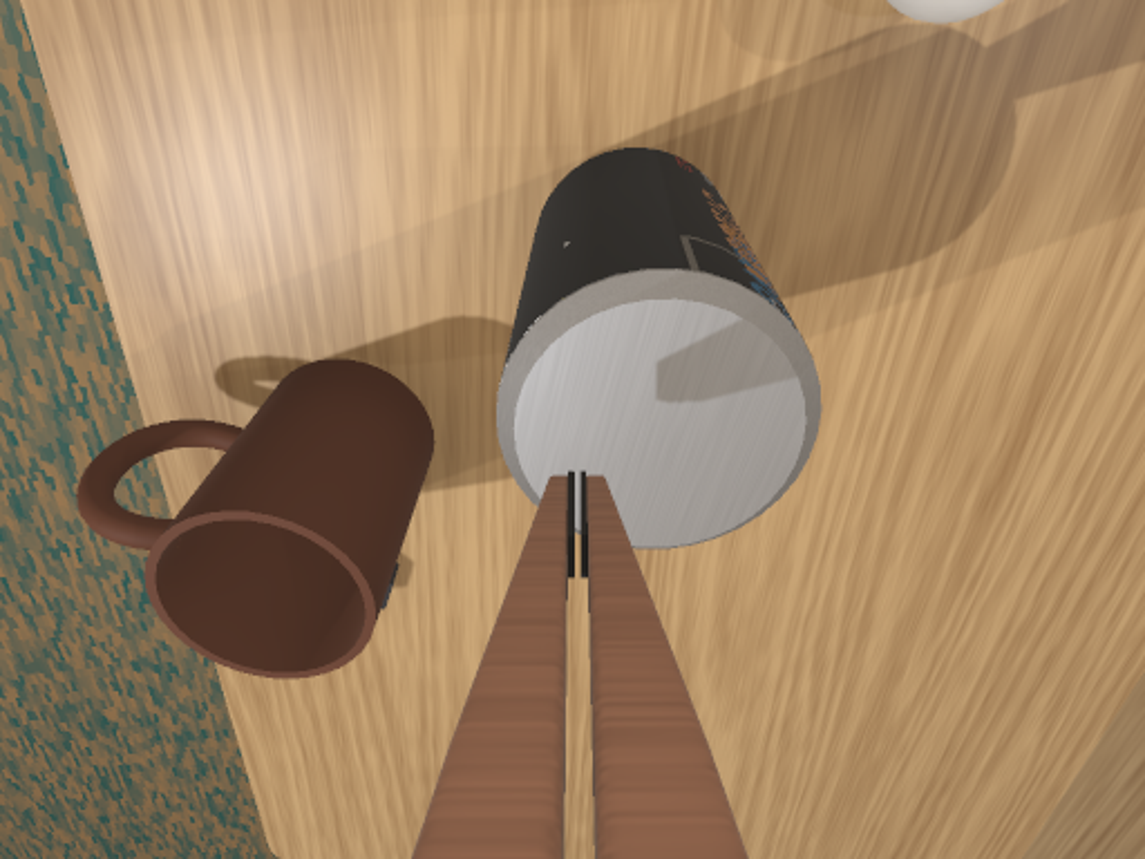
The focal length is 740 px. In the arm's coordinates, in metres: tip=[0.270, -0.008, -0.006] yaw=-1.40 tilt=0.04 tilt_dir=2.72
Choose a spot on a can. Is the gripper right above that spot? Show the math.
Can: at (654, 356)
Spot straight below the gripper: (579, 413)
Error right in the image ~ 0.014 m
Error up in the image ~ 0.012 m
Image right, in the arm's axes = (cos(yaw), sin(yaw)) = (cos(-1.40), sin(-1.40)) = (0.170, -0.985)
Image up, in the arm's axes = (-sin(yaw), cos(yaw)) = (0.985, 0.170)
Move = error right * image right + error up * image up = 0.014 * (0.170, -0.985) + 0.012 * (0.985, 0.170) = (0.014, -0.012) m
Goal = tip + move = (0.270, -0.008) + (0.014, -0.012) = (0.284, -0.020) m
Distance to move = sqrt(0.014**2 + (-0.012)**2) = 0.018 m
Lined up (within 0.02 m)? 0.018 < 0.02, so yes
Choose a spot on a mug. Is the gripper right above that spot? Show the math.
Mug: at (296, 475)
Spot straight below the gripper: (579, 413)
Error right in the image ~ -0.083 m
Error up in the image ~ -0.050 m
Image right, in the arm's axes = (cos(yaw), sin(yaw)) = (cos(-1.40), sin(-1.40)) = (0.170, -0.985)
Image up, in the arm's axes = (-sin(yaw), cos(yaw)) = (0.985, 0.170)
Move = error right * image right + error up * image up = -0.083 * (0.170, -0.985) + (-0.050) * (0.985, 0.170) = (-0.063, 0.073) m
Goal = tip + move = (0.270, -0.008) + (-0.063, 0.073) = (0.207, 0.065) m
Distance to move = sqrt((-0.063)**2 + 0.073**2) = 0.096 m
Lined up (within 0.02 m)? 0.096 >= 0.02, so no
